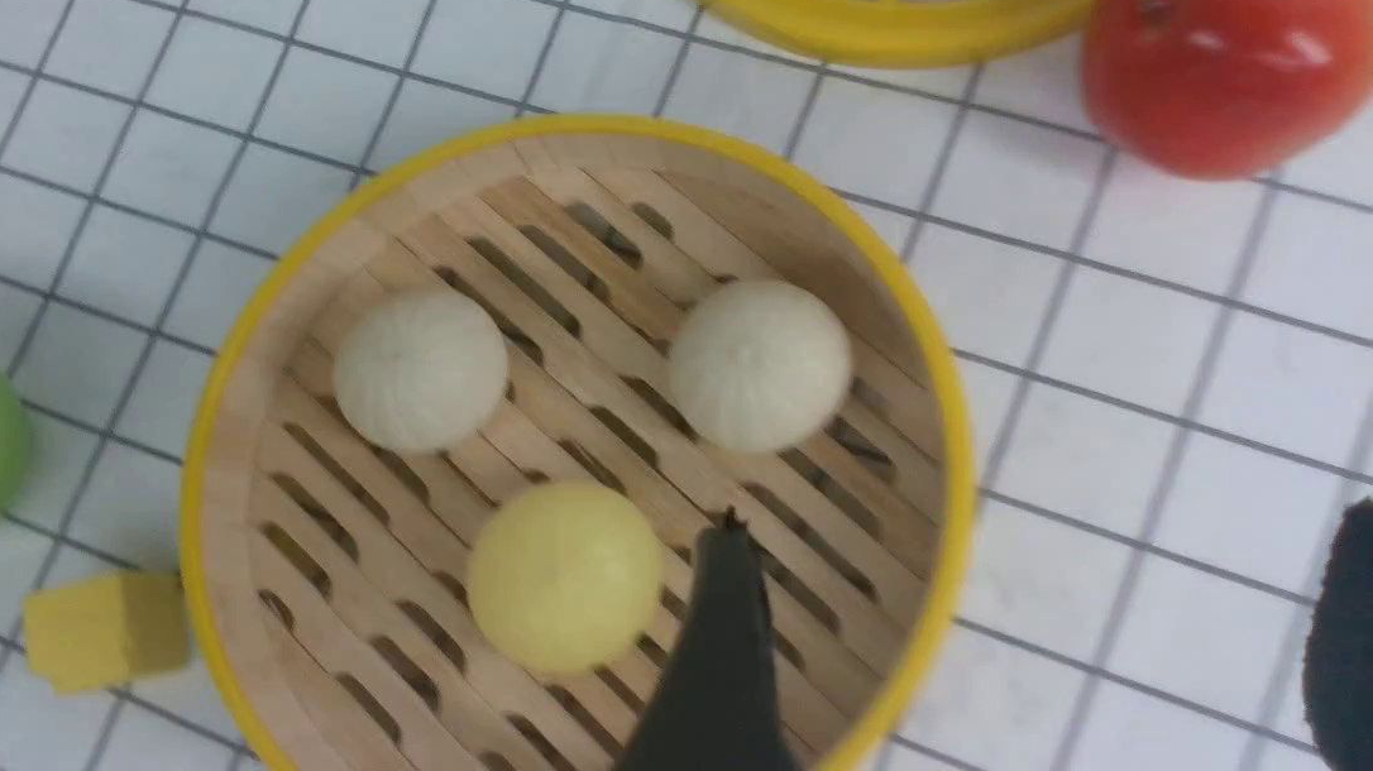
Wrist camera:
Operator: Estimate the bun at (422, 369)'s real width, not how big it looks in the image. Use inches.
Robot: Roughly 2.0 inches.
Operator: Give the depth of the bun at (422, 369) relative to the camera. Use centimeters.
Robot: 32.2 centimeters from the camera.
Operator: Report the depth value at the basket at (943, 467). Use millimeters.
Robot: That's 312 millimeters.
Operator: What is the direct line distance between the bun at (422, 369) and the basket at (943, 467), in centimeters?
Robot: Estimated: 14.6 centimeters.
